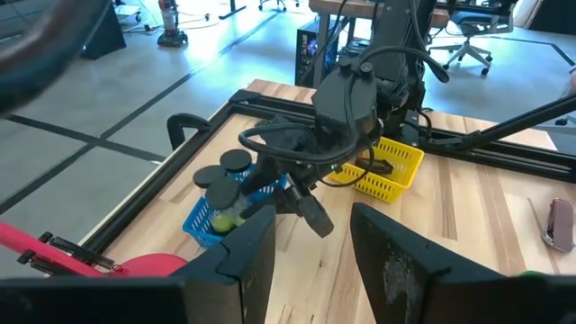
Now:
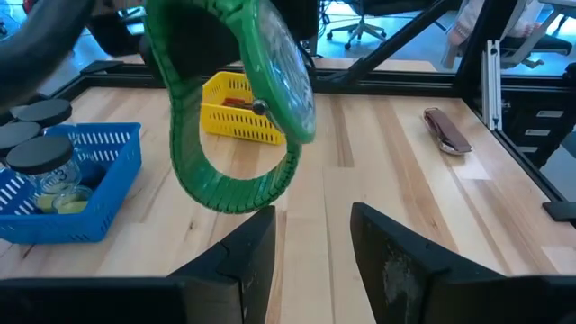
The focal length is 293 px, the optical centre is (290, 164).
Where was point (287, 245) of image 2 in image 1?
hidden
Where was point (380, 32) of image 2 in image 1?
[485, 56]
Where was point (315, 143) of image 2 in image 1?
[422, 208]
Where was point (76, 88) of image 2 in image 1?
[226, 115]
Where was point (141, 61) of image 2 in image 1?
[274, 95]
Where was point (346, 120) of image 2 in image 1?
[453, 188]
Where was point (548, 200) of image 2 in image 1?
out of view
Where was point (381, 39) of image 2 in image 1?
[485, 63]
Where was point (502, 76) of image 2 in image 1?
out of view
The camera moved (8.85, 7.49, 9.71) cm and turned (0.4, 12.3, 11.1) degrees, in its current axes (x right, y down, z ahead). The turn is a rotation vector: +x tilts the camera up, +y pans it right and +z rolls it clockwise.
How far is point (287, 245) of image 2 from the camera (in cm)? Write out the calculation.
Same point in image 1: hidden, so can't triangulate
Depth ≈ 29.8 cm
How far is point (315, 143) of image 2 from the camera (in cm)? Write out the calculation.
Same point in image 1: (422, 208)
Lens distortion: small
With the camera's turn undone = (422, 208) rotated by (-0.4, -12.3, -11.1) degrees = (358, 188)
Shift in y = 188 - 143 = 45 px
Pixels from centre = 188 - 164 = 24 px
Depth = (focal length × move down - pixels from centre × move ahead) / shift = (293 × 7.49 - 24 × 9.71) / 45 = (2194.57 - 233.04) / 45 = 1961.53 / 45 = 43.6 cm
